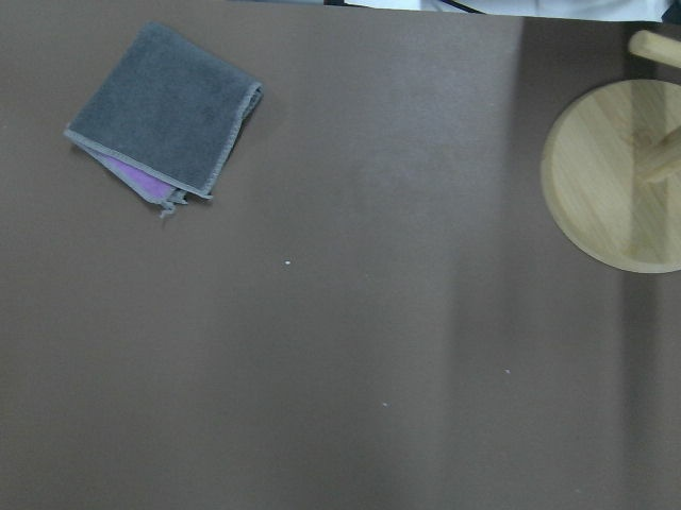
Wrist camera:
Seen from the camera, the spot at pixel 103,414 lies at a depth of 14.6 inches.
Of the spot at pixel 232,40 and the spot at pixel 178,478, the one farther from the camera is the spot at pixel 232,40.
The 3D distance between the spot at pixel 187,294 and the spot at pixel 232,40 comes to 8.6 inches.
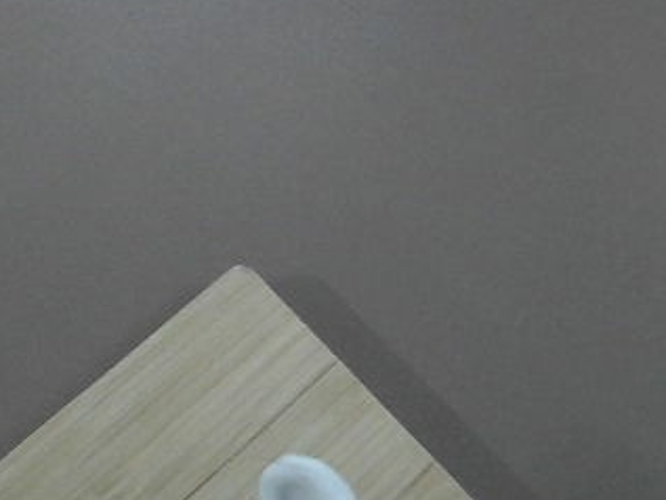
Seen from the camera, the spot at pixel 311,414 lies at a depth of 8.6 inches.
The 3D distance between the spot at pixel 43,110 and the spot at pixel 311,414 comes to 4.4 inches.
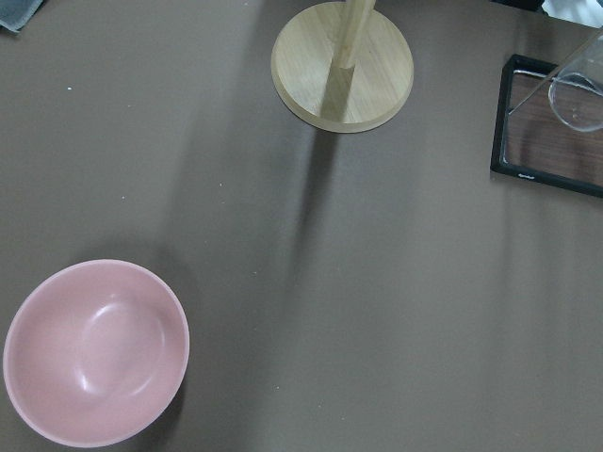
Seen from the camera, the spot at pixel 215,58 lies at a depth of 18.1 inches.
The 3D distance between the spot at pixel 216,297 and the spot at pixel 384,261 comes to 6.4 inches.
